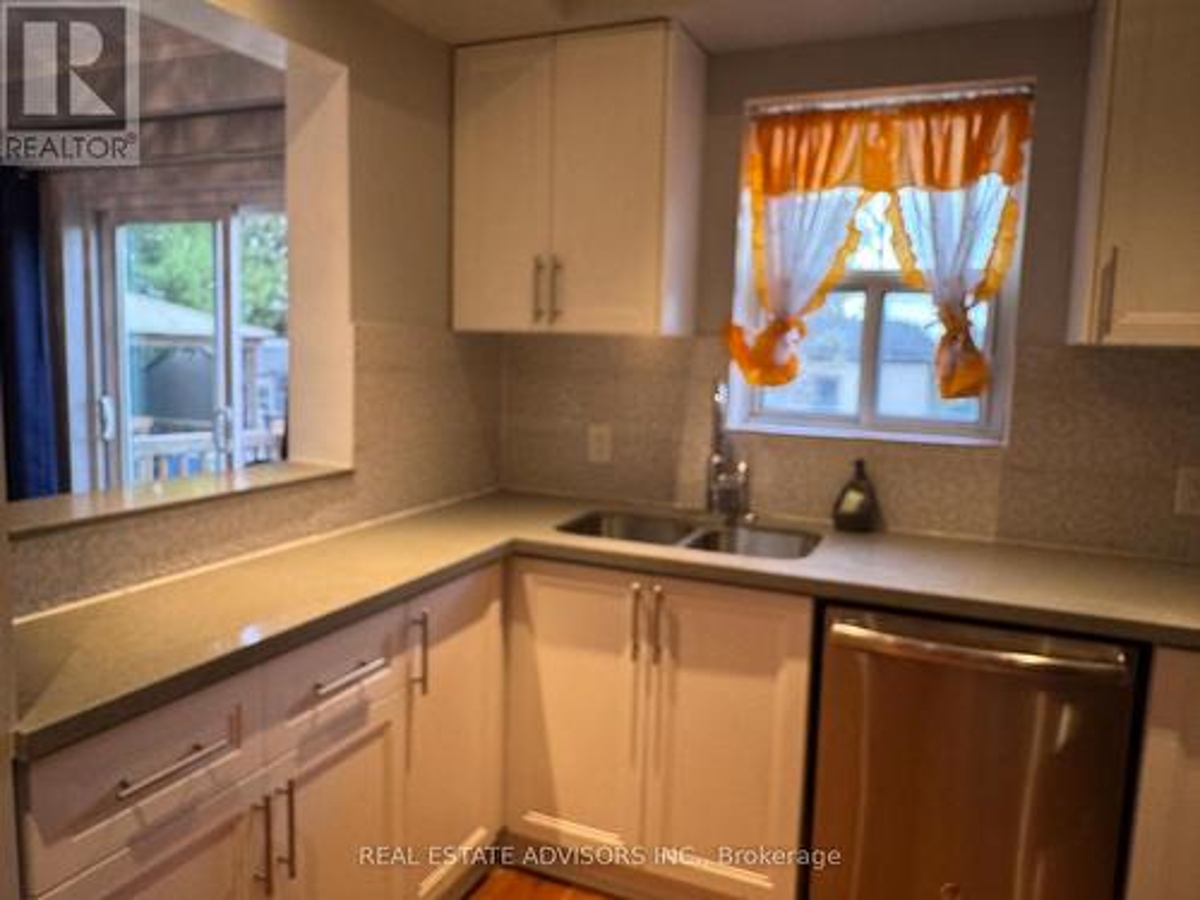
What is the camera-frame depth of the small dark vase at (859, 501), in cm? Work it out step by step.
Edge pixels: (858, 459), (862, 534)
True span across the line of sight ≈ 21.0 cm
Span in pixels = √((862 - 858)² + (534 - 459)²) = 75 px
Focal length ≈ 840 px
Depth = focal length · true span / span in pixels = 840 · 21.0 / 75 = 235.2 cm
